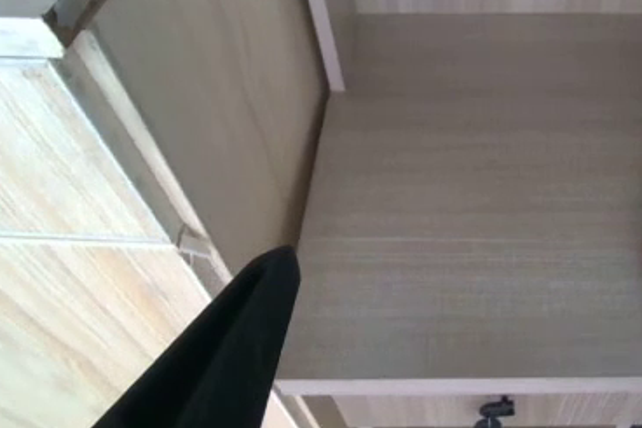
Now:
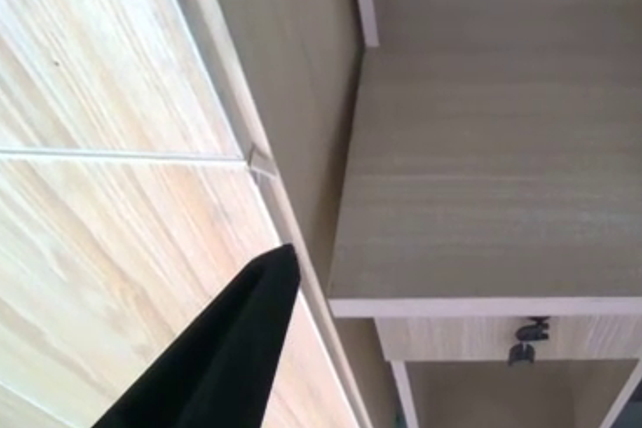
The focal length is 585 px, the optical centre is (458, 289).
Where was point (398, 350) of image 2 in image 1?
[362, 419]
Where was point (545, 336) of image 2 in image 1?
[511, 412]
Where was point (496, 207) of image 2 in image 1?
[460, 272]
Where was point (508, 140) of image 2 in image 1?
[476, 196]
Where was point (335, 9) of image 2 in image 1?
[292, 58]
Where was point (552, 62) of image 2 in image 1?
[526, 107]
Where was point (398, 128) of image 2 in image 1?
[360, 182]
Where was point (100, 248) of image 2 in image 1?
[33, 321]
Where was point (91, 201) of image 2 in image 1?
[15, 279]
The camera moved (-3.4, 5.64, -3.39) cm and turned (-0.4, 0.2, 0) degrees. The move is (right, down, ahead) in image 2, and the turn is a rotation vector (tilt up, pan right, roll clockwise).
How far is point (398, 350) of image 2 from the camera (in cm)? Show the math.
In image 1: (362, 419)
Lens distortion: small
Without the rotation = (362, 419) rotated by (0.4, -0.2, 0) degrees = (360, 415)
Disparity in y = 415 − 350 = 65 px
Pixels from centre = 415 − 289 = 126 px
Depth = (focal length × move down − pixels from centre × move ahead) ÷ disparity = (585 × 5.64 − 126 × (-3.39)) ÷ 65 = (3299.4 − (-427.14)) ÷ 65 = 3726.54 ÷ 65 = 57.3 cm
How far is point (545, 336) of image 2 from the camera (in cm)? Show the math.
In image 1: (511, 412)
Lens distortion: small
Without the rotation = (511, 412) rotated by (0.4, -0.2, 0) degrees = (509, 408)
Disparity in y = 408 − 336 = 72 px
Pixels from centre = 408 − 289 = 119 px
Depth = (focal length × move down − pixels from centre × move ahead) ÷ disparity = (585 × 5.64 − 119 × (-3.39)) ÷ 72 = (3299.4 − (-403.41)) ÷ 72 = 3702.81 ÷ 72 = 51.4 cm
